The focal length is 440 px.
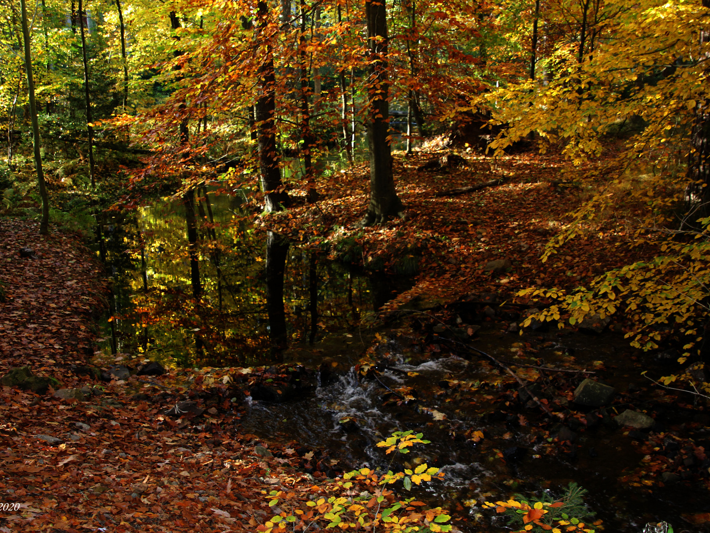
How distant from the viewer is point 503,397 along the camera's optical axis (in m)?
6.15

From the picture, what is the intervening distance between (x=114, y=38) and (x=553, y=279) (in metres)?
29.9

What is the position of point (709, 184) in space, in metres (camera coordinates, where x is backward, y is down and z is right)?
(-6.76, -1.22, 5.31)

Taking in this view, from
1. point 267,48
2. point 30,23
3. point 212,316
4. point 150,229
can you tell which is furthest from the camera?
point 150,229

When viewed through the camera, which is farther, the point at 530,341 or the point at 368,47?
the point at 368,47

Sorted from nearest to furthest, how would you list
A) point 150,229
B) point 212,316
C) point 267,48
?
1. point 267,48
2. point 212,316
3. point 150,229

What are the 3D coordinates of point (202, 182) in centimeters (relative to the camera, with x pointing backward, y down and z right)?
(-1203, -230, -419)

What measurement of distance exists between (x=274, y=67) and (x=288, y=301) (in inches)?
203

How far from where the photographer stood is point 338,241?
12938 millimetres

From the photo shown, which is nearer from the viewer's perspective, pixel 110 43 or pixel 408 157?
pixel 408 157

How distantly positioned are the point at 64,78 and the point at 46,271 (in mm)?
15023

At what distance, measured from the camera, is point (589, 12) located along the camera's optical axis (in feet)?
47.5

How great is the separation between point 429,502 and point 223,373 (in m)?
3.92

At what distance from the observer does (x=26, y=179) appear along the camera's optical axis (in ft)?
60.5

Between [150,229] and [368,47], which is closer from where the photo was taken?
[368,47]

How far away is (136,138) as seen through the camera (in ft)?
26.4

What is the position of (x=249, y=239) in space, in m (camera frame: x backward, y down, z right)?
(-15.88, -0.99, -3.82)

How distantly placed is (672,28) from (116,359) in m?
8.79

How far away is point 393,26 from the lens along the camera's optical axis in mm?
15437

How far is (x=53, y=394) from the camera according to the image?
534 centimetres

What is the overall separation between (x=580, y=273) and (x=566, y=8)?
11036 millimetres

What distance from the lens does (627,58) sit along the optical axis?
5349 mm

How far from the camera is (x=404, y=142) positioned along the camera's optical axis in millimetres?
21692
